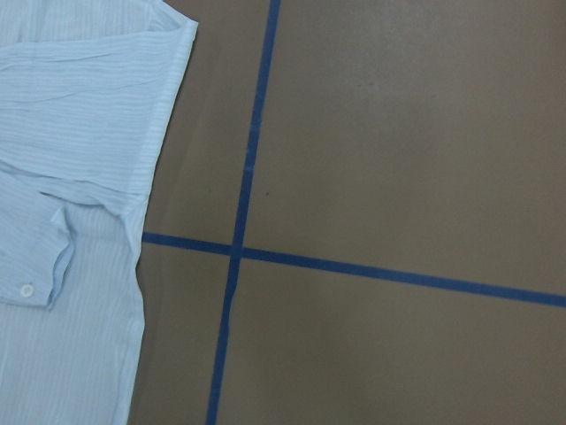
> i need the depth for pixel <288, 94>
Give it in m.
0.378 metres
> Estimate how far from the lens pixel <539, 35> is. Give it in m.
0.358 metres
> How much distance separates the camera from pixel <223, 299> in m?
0.376 metres
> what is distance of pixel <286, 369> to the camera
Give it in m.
0.367 metres
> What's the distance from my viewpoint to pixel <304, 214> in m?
0.372 metres
